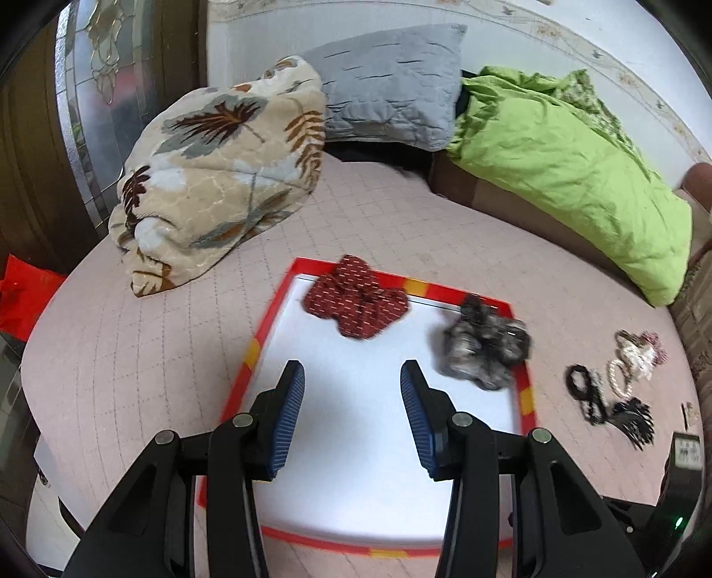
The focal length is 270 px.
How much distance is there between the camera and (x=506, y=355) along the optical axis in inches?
8.60

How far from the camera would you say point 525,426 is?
0.20 metres

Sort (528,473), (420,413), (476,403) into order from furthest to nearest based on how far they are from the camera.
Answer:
(476,403), (420,413), (528,473)

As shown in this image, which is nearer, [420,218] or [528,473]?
[528,473]

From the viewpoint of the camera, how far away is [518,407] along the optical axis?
223 mm

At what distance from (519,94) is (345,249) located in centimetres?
51.0

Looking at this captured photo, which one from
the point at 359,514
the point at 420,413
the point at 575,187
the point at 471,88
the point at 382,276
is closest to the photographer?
the point at 420,413

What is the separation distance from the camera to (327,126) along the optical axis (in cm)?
49.4

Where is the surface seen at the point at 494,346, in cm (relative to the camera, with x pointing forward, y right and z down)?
(22.4, 12.8, 4.5)

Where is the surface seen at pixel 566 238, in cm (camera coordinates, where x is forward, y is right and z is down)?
(46.4, 47.5, -13.3)

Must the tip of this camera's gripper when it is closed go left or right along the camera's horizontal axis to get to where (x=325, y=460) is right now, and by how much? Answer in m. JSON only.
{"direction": "left", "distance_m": 0.022}

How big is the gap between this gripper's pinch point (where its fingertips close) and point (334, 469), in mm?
111

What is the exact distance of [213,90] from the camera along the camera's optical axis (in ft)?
0.97

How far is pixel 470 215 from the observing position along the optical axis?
495 mm

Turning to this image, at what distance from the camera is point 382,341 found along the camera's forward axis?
0.877ft

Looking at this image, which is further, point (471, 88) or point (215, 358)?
point (471, 88)

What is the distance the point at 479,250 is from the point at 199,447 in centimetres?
44.7

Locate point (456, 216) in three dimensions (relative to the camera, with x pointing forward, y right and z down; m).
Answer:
(0.482, 0.197, -0.156)

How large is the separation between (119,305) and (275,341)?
0.23m

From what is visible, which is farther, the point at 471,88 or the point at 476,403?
the point at 471,88

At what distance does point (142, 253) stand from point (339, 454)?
295mm

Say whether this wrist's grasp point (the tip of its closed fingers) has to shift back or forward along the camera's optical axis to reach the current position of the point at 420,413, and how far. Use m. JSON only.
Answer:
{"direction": "back", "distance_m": 0.048}

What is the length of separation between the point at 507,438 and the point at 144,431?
0.891 feet

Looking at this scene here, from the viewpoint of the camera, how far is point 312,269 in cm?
30.3

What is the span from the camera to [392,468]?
18.4 cm

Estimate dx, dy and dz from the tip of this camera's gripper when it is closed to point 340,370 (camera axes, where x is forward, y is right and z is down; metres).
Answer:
(0.110, -0.012, 0.031)

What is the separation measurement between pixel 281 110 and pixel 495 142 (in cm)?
36.5
